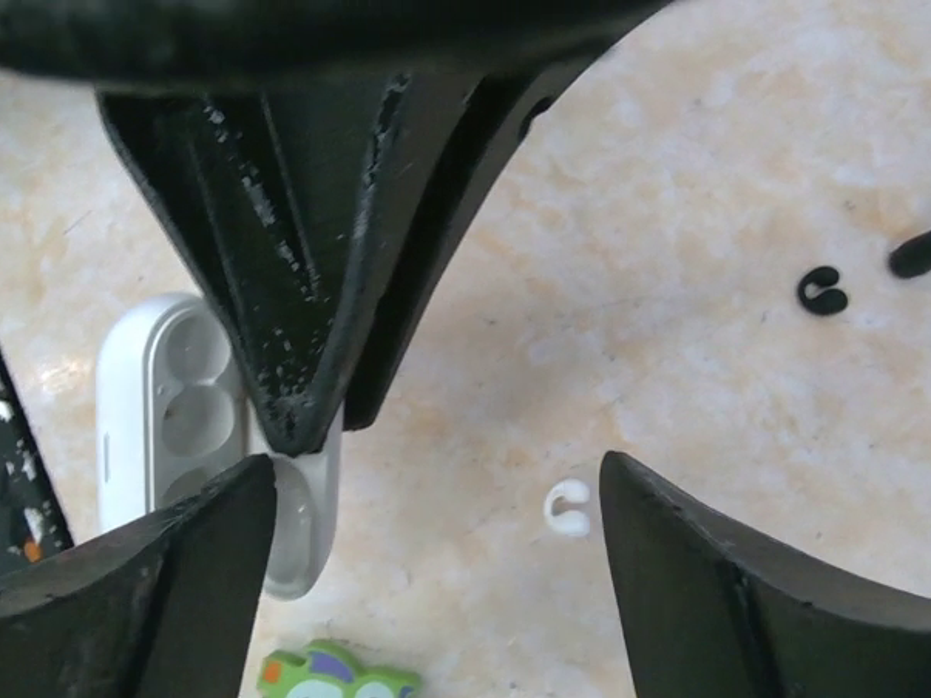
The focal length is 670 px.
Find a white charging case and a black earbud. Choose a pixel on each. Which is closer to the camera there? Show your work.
White charging case: pixel (181, 416), depth ≈ 13.0 cm
Black earbud: pixel (820, 291), depth ≈ 35.2 cm
Compare the depths: 13.0 < 35.2
Closer to the camera: white charging case
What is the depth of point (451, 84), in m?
0.10
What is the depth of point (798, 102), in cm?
37.9
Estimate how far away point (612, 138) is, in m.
0.37
